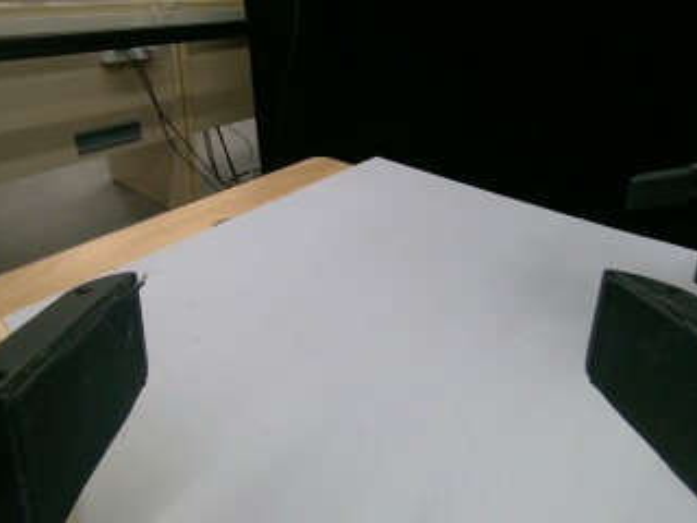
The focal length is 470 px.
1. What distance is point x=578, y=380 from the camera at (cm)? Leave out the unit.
32.6
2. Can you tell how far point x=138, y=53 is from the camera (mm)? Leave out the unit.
1350
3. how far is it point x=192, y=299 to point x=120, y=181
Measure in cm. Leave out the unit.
186.7
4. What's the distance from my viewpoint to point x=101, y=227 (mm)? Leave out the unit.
1647
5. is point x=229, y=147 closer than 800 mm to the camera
No.
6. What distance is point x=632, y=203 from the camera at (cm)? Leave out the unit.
35.4
